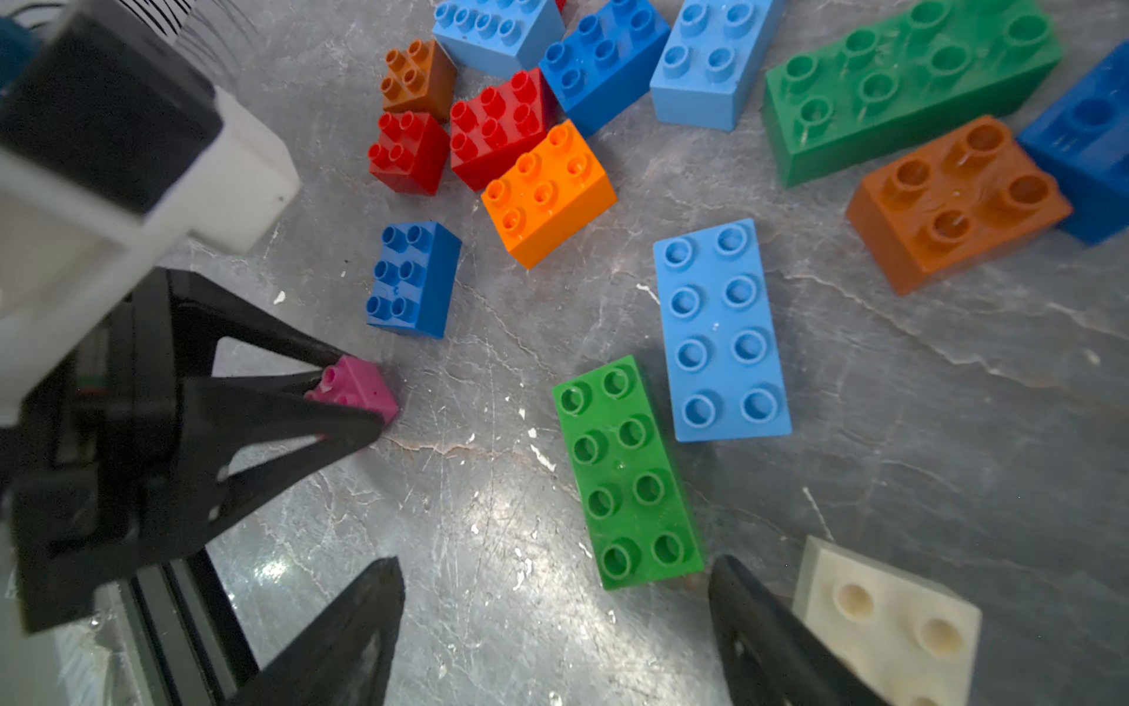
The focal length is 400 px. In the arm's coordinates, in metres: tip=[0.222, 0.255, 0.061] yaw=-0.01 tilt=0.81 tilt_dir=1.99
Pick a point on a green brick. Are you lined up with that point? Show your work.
Green brick: pixel (627, 475)
Going straight down, the gripper lands at: (595, 552)
Offset right in the image ~ 0.010 m
Offset up in the image ~ 0.022 m
Image right, in the arm's axes = (cos(yaw), sin(yaw)) = (cos(-0.01), sin(-0.01)) = (1.000, -0.010)
Image up, in the arm's axes = (-sin(yaw), cos(yaw)) = (0.010, 1.000)
Move = offset right * image right + offset up * image up = 0.010 * (1.000, -0.010) + 0.022 * (0.010, 1.000) = (0.010, 0.022) m
Goal = tip + move = (0.222, 0.255) + (0.010, 0.022) = (0.232, 0.277) m
Length of the move = sqrt(0.010**2 + 0.022**2) = 0.024 m
Lined up (within 0.02 m)? 0.024 >= 0.02, so no
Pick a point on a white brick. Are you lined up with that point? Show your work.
White brick: pixel (886, 616)
Going straight down, the gripper lands at: (595, 552)
Offset right in the image ~ 0.072 m
Offset up in the image ~ -0.007 m
Image right, in the arm's axes = (cos(yaw), sin(yaw)) = (cos(-0.01), sin(-0.01)) = (1.000, -0.010)
Image up, in the arm's axes = (-sin(yaw), cos(yaw)) = (0.010, 1.000)
Move = offset right * image right + offset up * image up = 0.072 * (1.000, -0.010) + (-0.007) * (0.010, 1.000) = (0.072, -0.008) m
Goal = tip + move = (0.222, 0.255) + (0.072, -0.008) = (0.294, 0.247) m
Length of the move = sqrt(0.072**2 + (-0.008)**2) = 0.072 m
Lined up (within 0.02 m)? 0.072 >= 0.02, so no
